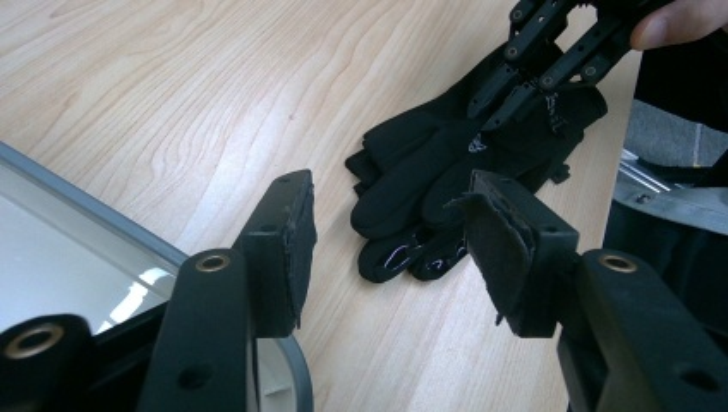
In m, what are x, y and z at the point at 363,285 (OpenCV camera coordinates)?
(-0.001, 0.047, 0.218)

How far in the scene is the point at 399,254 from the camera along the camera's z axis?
0.21 meters

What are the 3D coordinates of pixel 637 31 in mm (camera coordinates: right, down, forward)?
(140, -90, 190)

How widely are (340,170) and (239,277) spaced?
18.4 centimetres

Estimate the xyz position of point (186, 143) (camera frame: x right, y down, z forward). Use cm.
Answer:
(-11.4, -4.0, 23.7)

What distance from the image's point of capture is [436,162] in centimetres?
24.4

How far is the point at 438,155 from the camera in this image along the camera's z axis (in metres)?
0.25

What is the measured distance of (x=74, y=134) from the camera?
8.86 inches

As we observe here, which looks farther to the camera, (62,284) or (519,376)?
(519,376)

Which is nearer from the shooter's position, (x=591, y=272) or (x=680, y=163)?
(x=591, y=272)

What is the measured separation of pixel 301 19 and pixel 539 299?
0.30m

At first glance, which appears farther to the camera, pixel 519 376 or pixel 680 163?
pixel 680 163

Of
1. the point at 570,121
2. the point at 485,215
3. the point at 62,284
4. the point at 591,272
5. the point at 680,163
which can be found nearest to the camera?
the point at 591,272

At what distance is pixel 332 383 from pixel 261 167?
135mm

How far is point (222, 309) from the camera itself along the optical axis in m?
0.06

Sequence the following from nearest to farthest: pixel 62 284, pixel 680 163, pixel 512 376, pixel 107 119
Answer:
pixel 62 284 → pixel 512 376 → pixel 107 119 → pixel 680 163

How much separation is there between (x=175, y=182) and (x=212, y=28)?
136 millimetres

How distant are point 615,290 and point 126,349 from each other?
8.8cm

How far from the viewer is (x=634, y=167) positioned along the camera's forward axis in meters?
1.19

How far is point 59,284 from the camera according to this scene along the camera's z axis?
0.19 meters

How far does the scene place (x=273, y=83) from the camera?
10.69 inches

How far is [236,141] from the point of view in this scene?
0.24 meters

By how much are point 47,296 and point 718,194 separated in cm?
47.5
